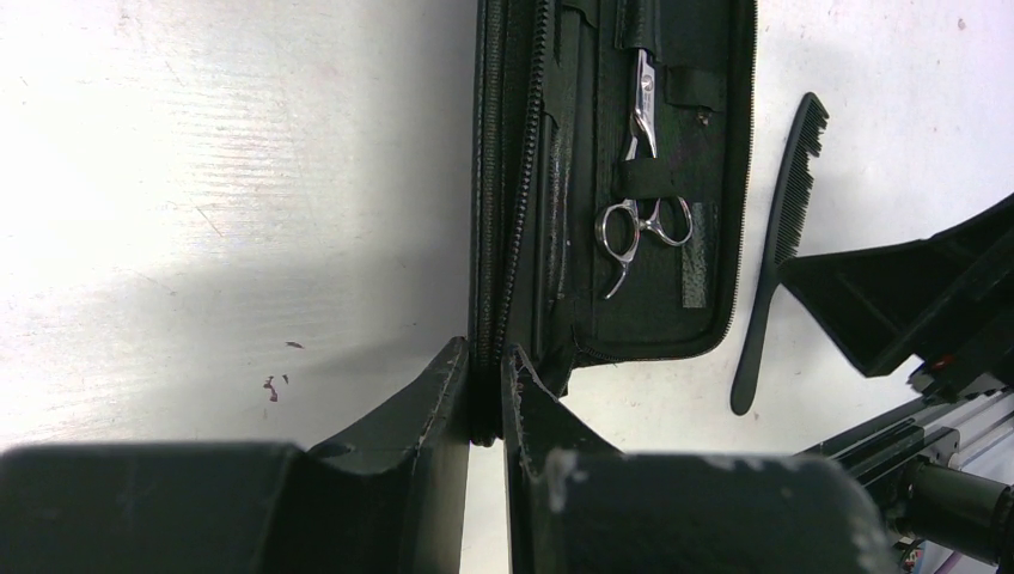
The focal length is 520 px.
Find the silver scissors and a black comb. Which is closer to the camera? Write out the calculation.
Silver scissors: pixel (642, 118), depth ≈ 22.6 cm
Black comb: pixel (793, 185), depth ≈ 32.2 cm
Compare the depths: 22.6 < 32.2
Closer: silver scissors
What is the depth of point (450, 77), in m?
0.196
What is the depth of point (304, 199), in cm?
17.3
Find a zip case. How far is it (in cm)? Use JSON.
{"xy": [550, 295], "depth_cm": 20.6}
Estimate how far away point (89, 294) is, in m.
0.144
